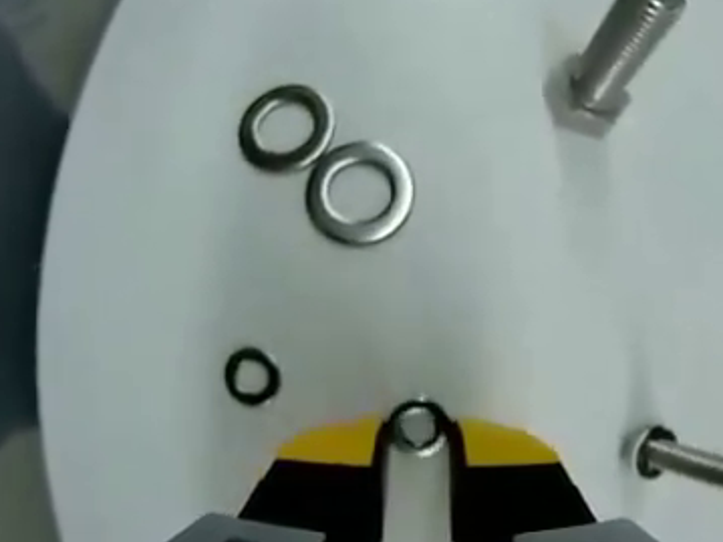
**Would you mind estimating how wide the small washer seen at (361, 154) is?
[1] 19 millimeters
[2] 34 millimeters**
2

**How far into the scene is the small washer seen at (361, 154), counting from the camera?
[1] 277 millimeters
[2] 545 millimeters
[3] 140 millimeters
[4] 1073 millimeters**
3

